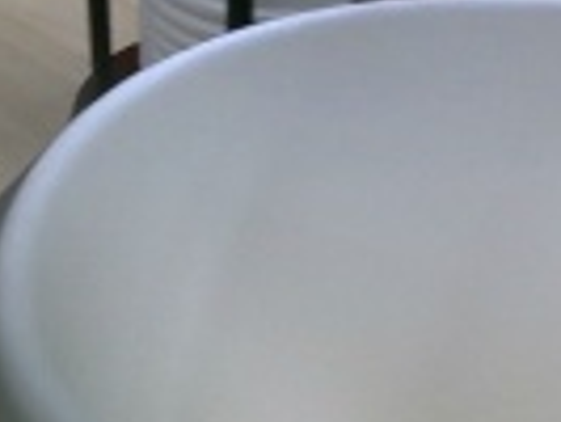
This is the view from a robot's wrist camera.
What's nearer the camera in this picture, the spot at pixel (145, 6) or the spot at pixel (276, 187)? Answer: The spot at pixel (276, 187).
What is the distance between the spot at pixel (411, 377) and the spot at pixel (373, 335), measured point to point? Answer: About 0.6 centimeters.
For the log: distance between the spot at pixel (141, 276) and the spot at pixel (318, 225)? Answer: About 2.0 centimeters.
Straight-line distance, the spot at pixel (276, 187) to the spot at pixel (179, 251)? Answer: About 1.2 centimeters.
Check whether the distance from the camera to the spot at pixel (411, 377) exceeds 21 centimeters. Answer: Nope.
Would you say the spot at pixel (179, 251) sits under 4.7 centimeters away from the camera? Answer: Nope.
